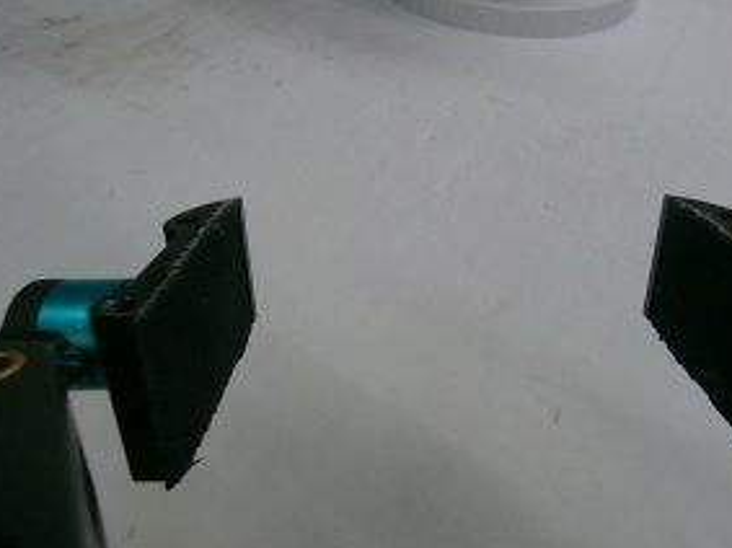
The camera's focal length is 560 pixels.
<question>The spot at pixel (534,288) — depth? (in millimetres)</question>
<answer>I'd estimate 181 millimetres.</answer>
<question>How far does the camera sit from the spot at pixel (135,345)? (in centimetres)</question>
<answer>7.2 centimetres from the camera.</answer>
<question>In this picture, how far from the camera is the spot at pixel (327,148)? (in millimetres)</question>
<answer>The camera is 231 millimetres from the spot at pixel (327,148).</answer>
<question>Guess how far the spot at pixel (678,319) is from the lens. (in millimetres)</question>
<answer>97 millimetres or so.</answer>
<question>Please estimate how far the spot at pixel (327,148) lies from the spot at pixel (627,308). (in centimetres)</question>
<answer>I'd say 13.0 centimetres.</answer>
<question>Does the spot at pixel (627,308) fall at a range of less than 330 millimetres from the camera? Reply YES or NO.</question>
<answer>YES</answer>
